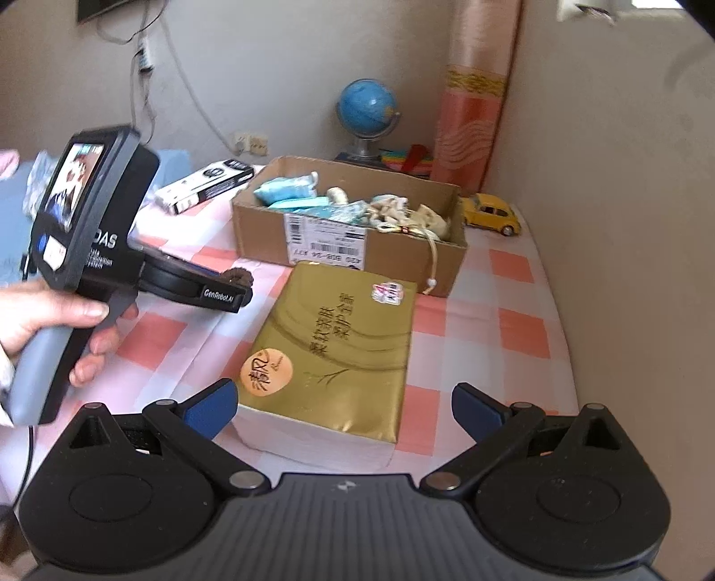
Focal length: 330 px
Give the globe's coordinates in the camera frame, in centimeters, with axes x right, y down, z forward.

5.8, -64.1, 92.0

How many centimeters is the yellow toy car from the camera along each axis? The axes are x right, y down, z forward; give signed x, y, z.

18.7, -13.0, 41.4

